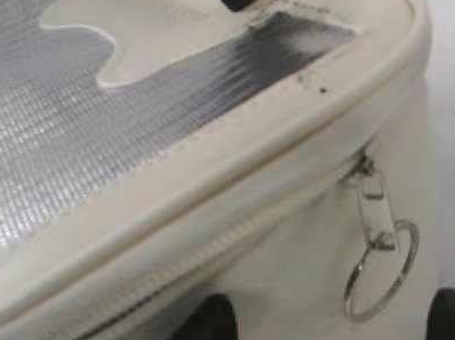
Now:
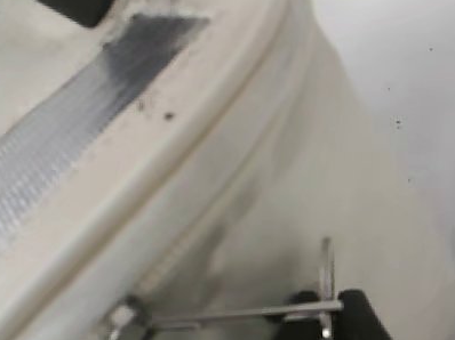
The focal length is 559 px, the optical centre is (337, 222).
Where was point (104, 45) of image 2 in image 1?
[249, 27]
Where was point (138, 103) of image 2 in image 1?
[297, 76]
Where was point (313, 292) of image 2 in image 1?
on the gripper
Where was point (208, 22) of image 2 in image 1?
[354, 34]
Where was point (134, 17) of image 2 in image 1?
[278, 14]
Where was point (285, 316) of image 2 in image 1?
on the gripper
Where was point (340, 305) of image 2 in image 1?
on the gripper
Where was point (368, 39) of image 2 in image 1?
hidden
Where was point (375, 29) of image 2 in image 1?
hidden
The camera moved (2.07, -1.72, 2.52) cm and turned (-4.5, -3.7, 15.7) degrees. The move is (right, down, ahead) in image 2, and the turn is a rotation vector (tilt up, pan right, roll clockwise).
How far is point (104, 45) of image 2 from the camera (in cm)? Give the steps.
In image 1: (249, 27)
Lens distortion: small
Corrected for the turn = (249, 27) rotated by (4.5, 3.7, -15.7) degrees = (227, 6)
Shift in x = 227 - 104 = 123 px
Pixels from centre = 227 - 337 = -110 px
Depth = (focal length × move right - pixels from centre × move ahead) / shift = (559 × 2.07 - (-110) × 2.52) / 123 = (1157.13 - (-277.2)) / 123 = 1434.33 / 123 = 11.7 cm
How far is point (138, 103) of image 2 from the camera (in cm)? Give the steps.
In image 1: (297, 76)
Lens distortion: small
Corrected for the turn = (297, 76) rotated by (4.5, 3.7, -15.7) degrees = (288, 41)
Shift in x = 288 - 138 = 150 px
Pixels from centre = 288 - 337 = -49 px
Depth = (focal length × move right - pixels from centre × move ahead) / shift = (559 × 2.07 - (-49) × 2.52) / 150 = (1157.13 - (-123.48)) / 150 = 1280.61 / 150 = 8.5 cm
